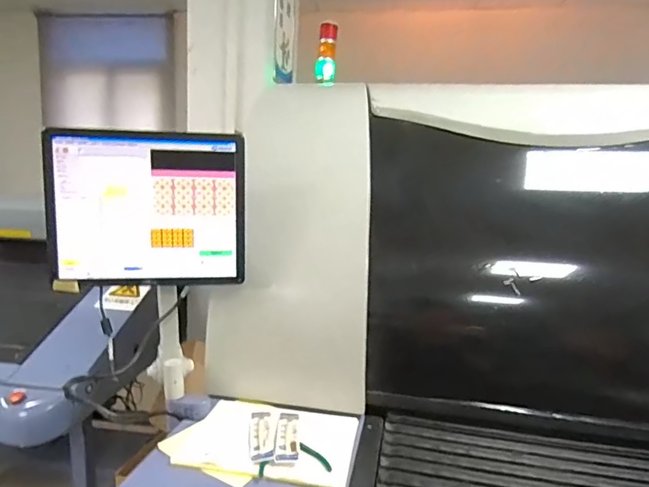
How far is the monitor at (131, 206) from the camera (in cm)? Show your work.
Opposite edges: (44, 206), (244, 206)
Physical size ≈ 39.6 cm
Size in pixels = 244 - 44 = 200 px
Focal length ≈ 470 px
Distance from the camera = focal length · physical size / size in pixels = 470 · 39.6 / 200 = 93.1 cm
